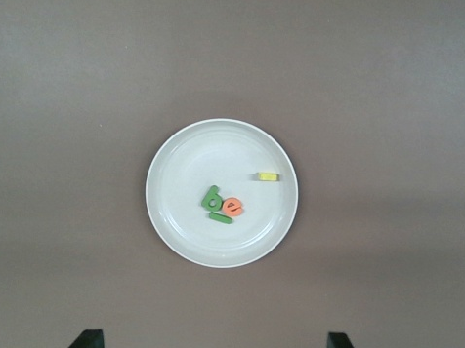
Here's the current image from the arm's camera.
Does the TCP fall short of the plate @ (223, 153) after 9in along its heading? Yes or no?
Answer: Yes.
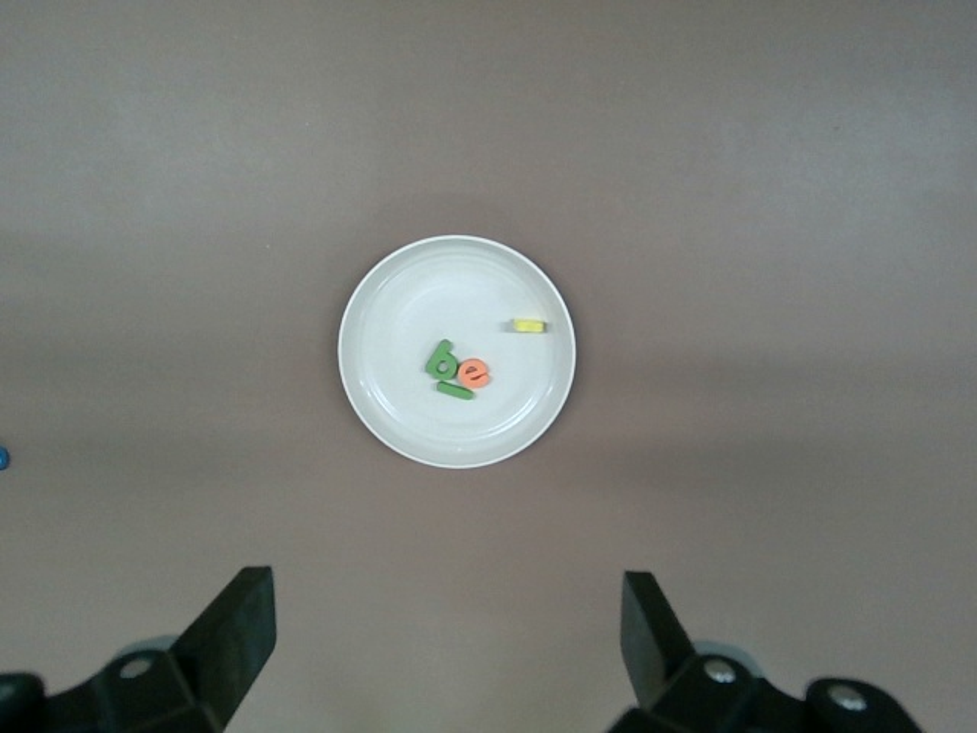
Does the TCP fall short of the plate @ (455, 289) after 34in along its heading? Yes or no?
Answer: No.
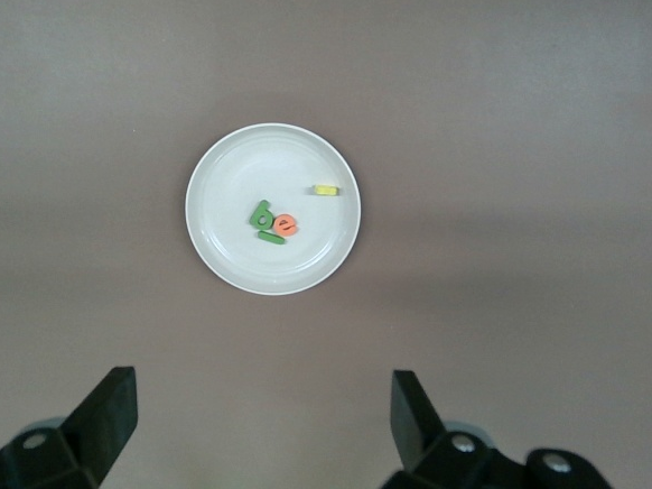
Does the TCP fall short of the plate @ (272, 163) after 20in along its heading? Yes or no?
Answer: No.
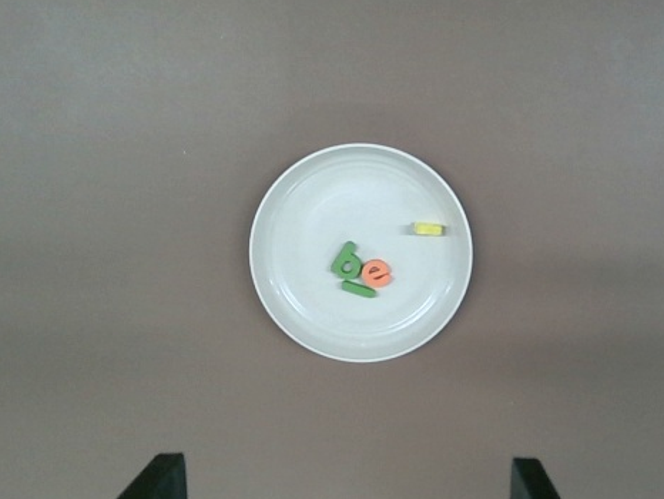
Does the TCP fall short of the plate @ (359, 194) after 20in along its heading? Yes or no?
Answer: No.
